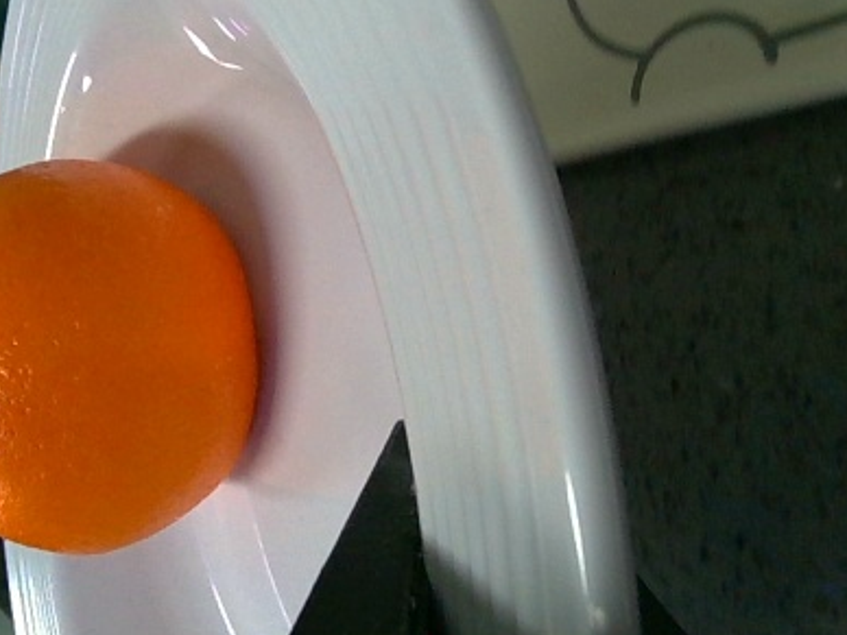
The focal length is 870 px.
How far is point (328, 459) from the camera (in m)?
0.150
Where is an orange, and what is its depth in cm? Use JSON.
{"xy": [79, 328], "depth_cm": 13.8}
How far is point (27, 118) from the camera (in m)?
0.213
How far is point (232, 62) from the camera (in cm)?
15.3
